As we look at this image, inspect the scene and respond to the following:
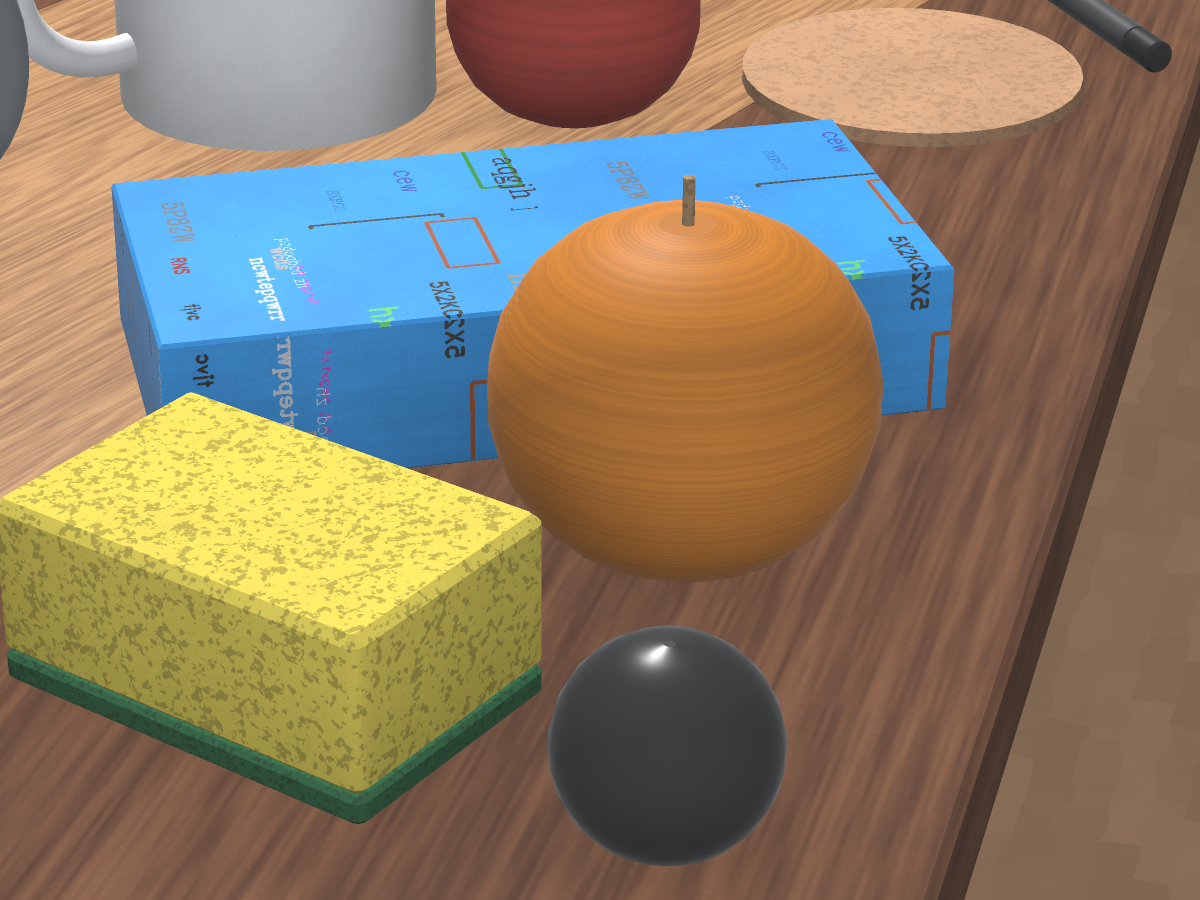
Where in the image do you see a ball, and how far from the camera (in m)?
(667,746), 0.552 m

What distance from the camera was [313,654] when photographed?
0.575m

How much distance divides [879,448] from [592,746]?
18.2cm

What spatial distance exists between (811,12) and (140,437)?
0.383 m

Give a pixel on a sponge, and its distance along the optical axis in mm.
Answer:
(273, 602), 580 mm

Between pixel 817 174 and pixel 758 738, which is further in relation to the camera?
pixel 817 174

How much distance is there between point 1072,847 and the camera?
1.617 meters

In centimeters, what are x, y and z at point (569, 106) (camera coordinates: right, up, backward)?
(-0.8, 9.2, -85.6)

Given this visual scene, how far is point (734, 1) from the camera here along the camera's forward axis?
0.969 meters

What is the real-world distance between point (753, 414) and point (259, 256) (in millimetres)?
148

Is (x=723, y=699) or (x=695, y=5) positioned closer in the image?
(x=723, y=699)

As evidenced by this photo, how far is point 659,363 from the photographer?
621 mm

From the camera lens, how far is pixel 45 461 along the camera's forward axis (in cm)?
71.0

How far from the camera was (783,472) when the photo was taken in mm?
629

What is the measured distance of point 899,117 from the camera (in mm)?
879

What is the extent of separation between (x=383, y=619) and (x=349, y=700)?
0.052ft

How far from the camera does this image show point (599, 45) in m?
0.843

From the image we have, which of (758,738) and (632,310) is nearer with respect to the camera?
(758,738)

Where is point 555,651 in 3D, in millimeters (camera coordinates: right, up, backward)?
(-9, -40, -642)
